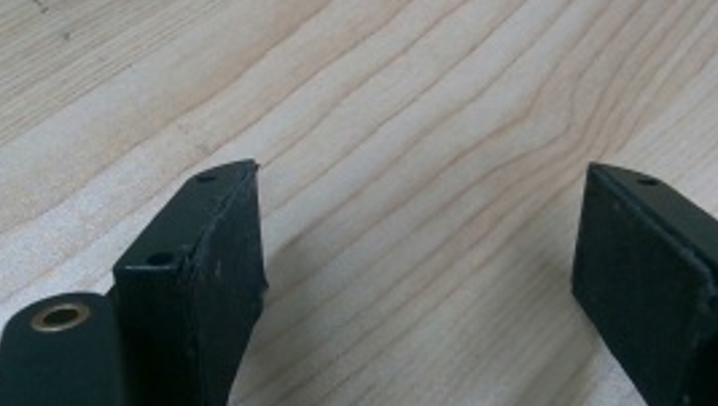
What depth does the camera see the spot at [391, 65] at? 13.1 centimeters
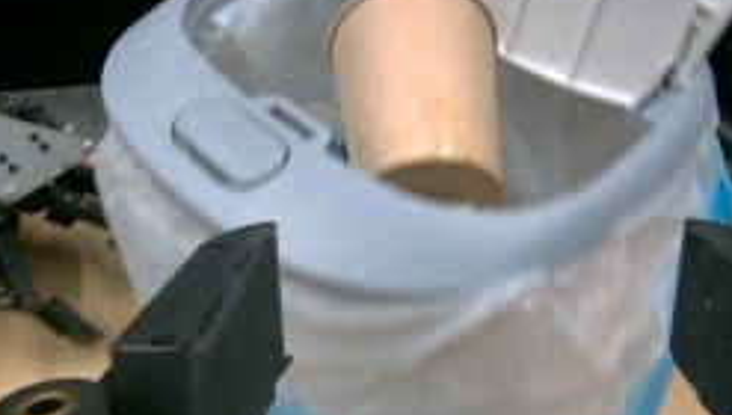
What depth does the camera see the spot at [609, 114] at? 28.0 centimeters
